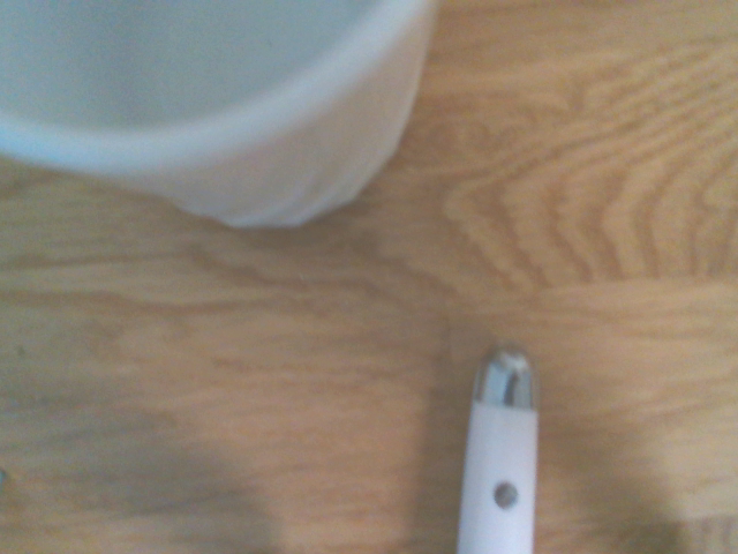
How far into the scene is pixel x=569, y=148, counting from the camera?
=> about 166 millimetres
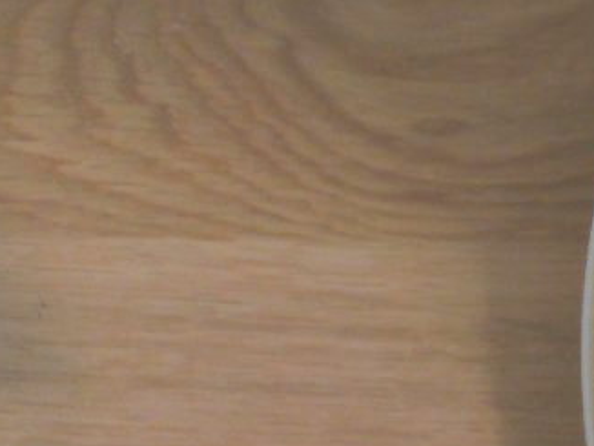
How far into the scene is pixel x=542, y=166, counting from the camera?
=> about 193 millimetres
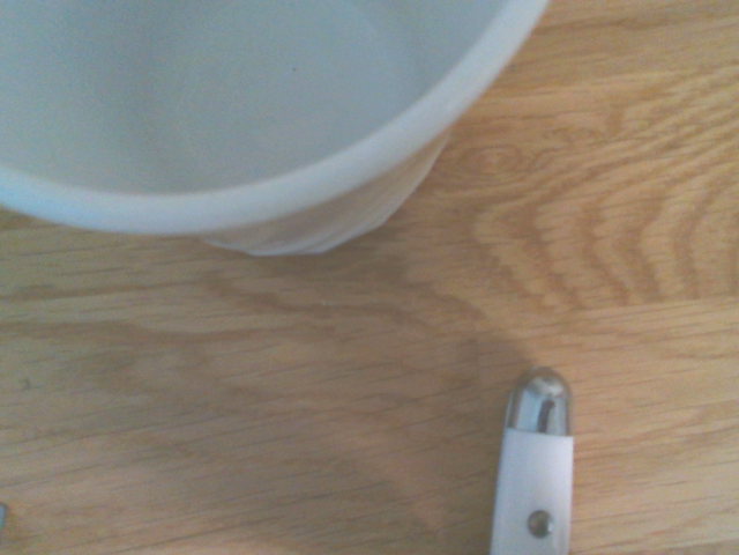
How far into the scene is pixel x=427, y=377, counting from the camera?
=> about 153 millimetres
